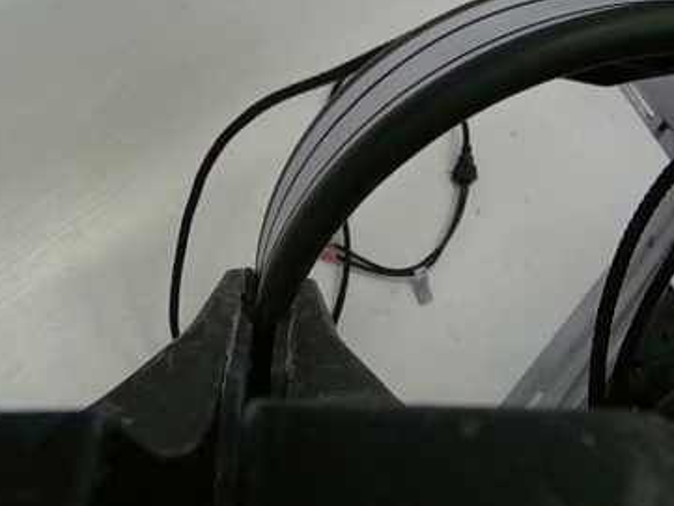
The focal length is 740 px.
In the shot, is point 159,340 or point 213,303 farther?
point 159,340

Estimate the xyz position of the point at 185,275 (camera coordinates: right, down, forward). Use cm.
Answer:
(-8.5, 1.2, 41.0)

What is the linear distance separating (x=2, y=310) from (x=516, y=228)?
358 mm

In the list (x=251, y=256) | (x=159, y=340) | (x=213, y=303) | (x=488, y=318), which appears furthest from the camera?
(x=488, y=318)

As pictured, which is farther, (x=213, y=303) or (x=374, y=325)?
(x=374, y=325)

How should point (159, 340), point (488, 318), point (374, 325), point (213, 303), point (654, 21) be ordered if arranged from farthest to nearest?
1. point (488, 318)
2. point (374, 325)
3. point (159, 340)
4. point (213, 303)
5. point (654, 21)

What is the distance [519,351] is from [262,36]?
0.279 m

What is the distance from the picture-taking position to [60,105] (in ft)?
1.300

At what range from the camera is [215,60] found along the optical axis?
454mm

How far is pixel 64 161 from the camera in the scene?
1.280 feet

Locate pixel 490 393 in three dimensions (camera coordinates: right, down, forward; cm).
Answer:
(10.1, 9.3, 49.9)

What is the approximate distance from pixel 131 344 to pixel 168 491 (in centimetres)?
34.9

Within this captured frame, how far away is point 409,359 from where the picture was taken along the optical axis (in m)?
0.473

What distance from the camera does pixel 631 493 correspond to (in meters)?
0.034

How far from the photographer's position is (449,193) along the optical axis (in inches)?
20.64

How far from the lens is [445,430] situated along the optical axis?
3.6 centimetres

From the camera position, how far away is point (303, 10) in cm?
50.0

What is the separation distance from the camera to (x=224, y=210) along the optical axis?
1.419 feet

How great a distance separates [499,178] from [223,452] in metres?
0.498

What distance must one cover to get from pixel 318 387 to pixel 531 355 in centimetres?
46.1

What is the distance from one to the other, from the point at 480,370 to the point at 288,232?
0.408 m

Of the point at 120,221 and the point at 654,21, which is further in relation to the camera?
the point at 120,221

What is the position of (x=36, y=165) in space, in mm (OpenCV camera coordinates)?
(-161, -47, 382)
